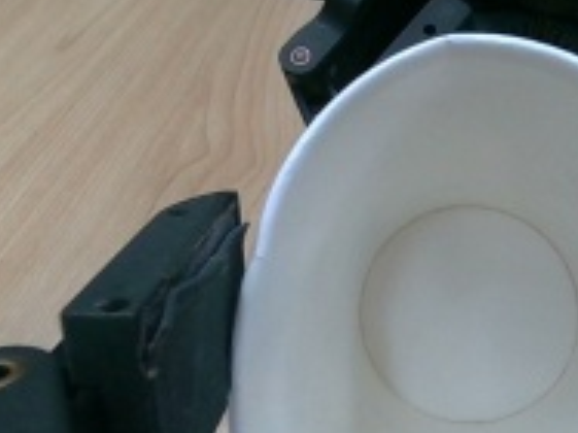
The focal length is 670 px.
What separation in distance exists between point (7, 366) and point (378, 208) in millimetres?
57

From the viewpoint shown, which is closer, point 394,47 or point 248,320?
point 248,320

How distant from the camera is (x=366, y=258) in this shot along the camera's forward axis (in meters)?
0.115

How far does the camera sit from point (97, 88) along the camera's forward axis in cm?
39.5

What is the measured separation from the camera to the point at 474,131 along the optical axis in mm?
100

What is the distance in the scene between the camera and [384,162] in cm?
10.3

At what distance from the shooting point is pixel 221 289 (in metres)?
0.092

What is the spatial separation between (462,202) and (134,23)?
37.6cm

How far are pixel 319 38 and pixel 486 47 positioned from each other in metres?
0.071

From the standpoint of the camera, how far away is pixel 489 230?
0.376 ft

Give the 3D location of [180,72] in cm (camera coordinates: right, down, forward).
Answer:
(-6.0, -8.3, 41.0)

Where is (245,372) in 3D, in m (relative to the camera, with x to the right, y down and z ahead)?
(-0.006, 0.022, 0.095)

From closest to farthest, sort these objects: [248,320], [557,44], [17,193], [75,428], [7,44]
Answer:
[75,428]
[248,320]
[557,44]
[17,193]
[7,44]

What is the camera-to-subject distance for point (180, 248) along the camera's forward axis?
0.292 ft

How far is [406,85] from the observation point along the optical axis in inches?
3.73

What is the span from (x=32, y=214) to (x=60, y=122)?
68 mm

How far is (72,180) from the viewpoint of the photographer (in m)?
0.339

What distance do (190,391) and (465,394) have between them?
55mm

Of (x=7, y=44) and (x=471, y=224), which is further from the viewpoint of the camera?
(x=7, y=44)

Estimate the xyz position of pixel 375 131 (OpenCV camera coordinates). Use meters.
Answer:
(0.013, -0.012, 0.099)

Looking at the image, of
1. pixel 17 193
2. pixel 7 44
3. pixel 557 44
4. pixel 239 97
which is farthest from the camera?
pixel 7 44

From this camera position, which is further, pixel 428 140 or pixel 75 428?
pixel 428 140

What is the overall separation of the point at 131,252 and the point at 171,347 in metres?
0.016
